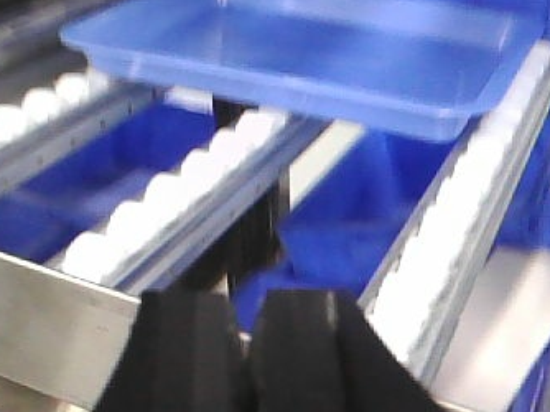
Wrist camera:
**How much distance separates the camera from the blue tray at (316, 50)?**
64.6 cm.

**Can you tell how far pixel (280, 328) is from the camera?**
10.6 cm.

**So how far away from us is pixel (186, 74) in this picture?**
55.7 cm.

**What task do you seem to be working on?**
I seem to be handling a tray on a roller rack.

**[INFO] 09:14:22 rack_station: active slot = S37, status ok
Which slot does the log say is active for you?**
The log says the active slot is S37.

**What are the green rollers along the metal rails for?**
The rollers aren't green but white, and they look meant for sliding things along the rails.

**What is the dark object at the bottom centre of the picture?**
My gripper's fingers

